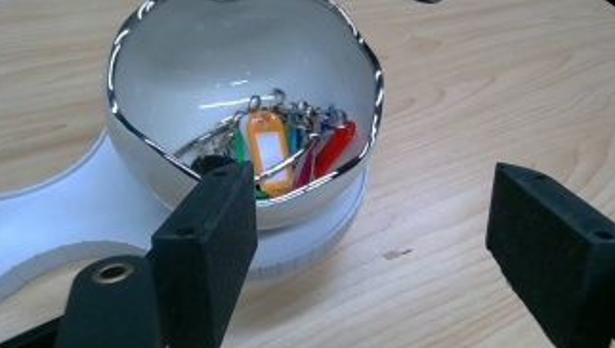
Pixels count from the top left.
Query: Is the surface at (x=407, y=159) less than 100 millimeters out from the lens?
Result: no
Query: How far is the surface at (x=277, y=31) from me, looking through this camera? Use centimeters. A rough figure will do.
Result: approx. 25 centimeters
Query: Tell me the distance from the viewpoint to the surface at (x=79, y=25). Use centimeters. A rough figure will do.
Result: approx. 35 centimeters
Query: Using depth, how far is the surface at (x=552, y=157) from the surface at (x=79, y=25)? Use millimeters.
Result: approx. 399 millimeters
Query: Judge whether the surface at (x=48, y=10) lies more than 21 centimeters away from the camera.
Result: yes
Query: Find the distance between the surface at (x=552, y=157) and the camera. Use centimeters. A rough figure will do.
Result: approx. 31 centimeters
